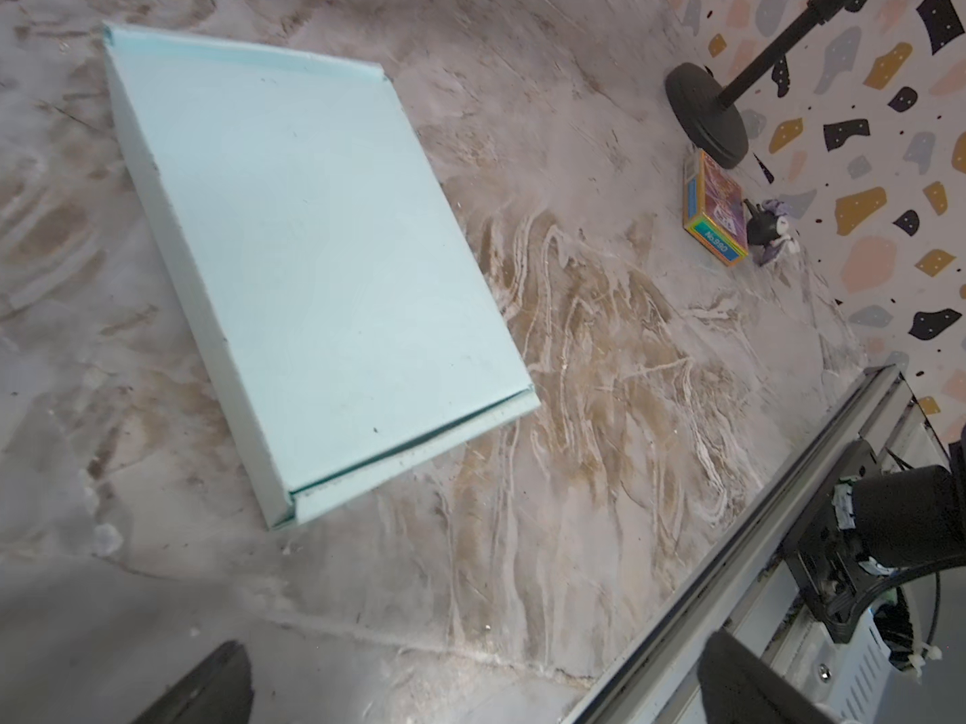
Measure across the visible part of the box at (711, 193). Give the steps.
Real size ≈ 9.2 cm
Opposite edges: (709, 157), (717, 257)
Apparent size = √((717 - 709)² + (257 - 157)²) = 100 px
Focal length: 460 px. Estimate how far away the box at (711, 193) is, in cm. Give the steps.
Depth = focal length · real size / apparent size = 460 · 9.2 / 100 = 42.3 cm
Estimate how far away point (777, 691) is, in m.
0.075
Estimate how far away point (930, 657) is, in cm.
36.0
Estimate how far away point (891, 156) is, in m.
0.518
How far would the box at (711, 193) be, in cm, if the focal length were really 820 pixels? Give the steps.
Depth = focal length · real size / apparent size = 820 · 9.2 / 100 = 75.4 cm
